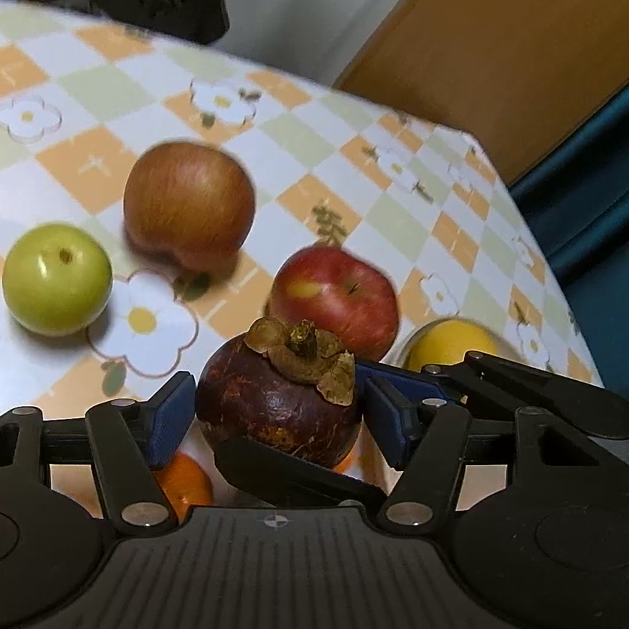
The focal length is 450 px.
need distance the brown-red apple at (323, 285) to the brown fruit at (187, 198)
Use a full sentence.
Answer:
A straight line from the brown-red apple at (323, 285) to the brown fruit at (187, 198) would be 2.8 inches long.
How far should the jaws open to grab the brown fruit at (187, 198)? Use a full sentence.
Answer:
A grasp on the brown fruit at (187, 198) requires a jaw opening of about 2.4 inches.
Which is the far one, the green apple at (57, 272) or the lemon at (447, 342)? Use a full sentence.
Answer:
From the camera's viewpoint, the farther of the green apple at (57, 272) and the lemon at (447, 342) is the lemon.
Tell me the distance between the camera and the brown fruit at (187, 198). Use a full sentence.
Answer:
Looking through the camera, the brown fruit at (187, 198) is about 7.4 inches away.
